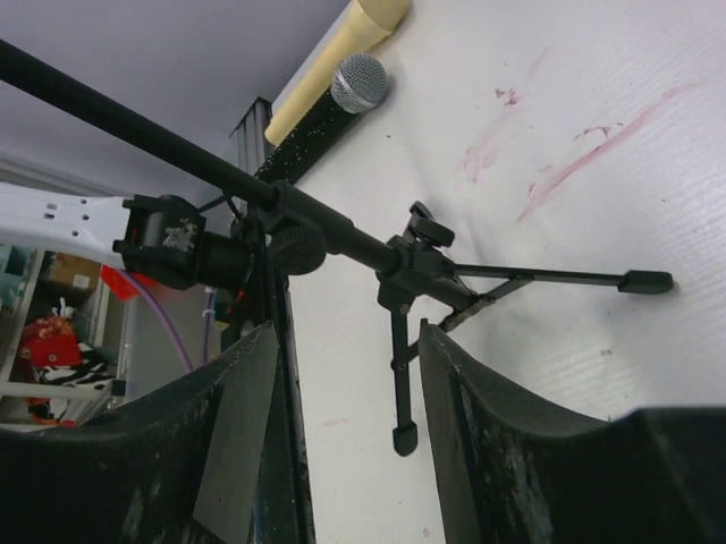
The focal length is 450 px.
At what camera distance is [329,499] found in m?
0.353

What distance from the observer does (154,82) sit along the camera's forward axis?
0.637 metres

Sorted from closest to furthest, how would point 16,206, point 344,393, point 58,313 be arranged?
point 344,393, point 16,206, point 58,313

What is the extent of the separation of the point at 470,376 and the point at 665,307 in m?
0.169

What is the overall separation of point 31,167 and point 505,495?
886 millimetres

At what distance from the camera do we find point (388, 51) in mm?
446

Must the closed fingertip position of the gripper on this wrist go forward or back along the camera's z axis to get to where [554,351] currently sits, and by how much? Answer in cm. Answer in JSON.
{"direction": "forward", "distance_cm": 9.9}

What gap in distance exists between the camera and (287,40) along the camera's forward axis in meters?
0.618

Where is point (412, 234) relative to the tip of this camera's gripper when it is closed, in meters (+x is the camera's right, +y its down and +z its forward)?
(0.032, -0.042, 0.097)

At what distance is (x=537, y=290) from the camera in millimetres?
265

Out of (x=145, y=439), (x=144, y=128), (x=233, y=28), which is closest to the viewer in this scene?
(x=145, y=439)

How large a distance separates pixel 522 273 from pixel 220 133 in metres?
0.624

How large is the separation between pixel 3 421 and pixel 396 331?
2.318m

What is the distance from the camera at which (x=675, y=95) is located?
233 mm

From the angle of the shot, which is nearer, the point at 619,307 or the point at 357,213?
the point at 619,307

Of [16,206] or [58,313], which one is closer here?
[16,206]

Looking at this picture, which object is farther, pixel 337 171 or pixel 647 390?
pixel 337 171

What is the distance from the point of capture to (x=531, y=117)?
0.299 metres

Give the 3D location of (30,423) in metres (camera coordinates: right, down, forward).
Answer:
(-1.465, 0.649, 1.918)

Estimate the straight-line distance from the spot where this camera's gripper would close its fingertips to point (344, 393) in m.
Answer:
0.236

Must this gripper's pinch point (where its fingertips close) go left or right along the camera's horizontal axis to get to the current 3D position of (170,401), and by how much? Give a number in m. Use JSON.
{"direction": "left", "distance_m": 0.031}

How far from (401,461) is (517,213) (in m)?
0.187

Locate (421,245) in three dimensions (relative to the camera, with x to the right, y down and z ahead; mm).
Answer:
(29, -15, 236)

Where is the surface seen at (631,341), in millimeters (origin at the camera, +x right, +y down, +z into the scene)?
(132, 34, 220)

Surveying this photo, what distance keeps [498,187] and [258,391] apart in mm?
238

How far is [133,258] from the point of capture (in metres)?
0.445

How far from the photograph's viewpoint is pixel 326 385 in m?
0.392
